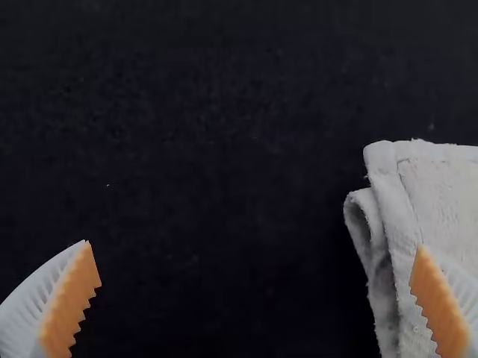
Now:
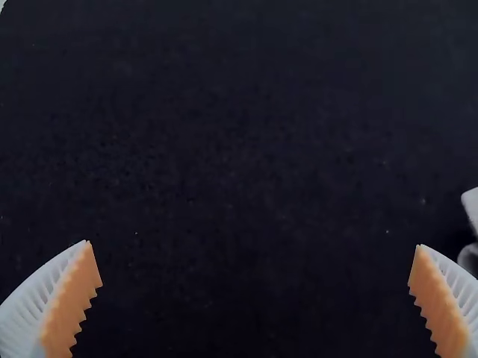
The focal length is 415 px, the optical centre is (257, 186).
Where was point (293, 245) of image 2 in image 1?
[287, 183]
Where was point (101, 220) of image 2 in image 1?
[69, 174]
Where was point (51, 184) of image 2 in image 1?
[16, 142]
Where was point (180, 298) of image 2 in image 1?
[160, 255]
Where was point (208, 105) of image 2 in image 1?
[183, 33]
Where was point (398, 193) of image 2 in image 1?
[404, 118]
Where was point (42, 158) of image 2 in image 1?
[7, 116]
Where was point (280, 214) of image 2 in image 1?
[270, 148]
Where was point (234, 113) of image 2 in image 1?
[213, 39]
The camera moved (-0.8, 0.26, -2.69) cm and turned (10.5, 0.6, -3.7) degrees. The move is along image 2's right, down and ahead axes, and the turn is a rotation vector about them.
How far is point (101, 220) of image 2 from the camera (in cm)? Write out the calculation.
Match in image 1: (69, 174)
Lens distortion: too large to triangulate
Depth: about 18.8 cm
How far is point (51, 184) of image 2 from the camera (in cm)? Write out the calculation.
Match in image 1: (16, 142)
Lens distortion: too large to triangulate
Depth: about 19.1 cm
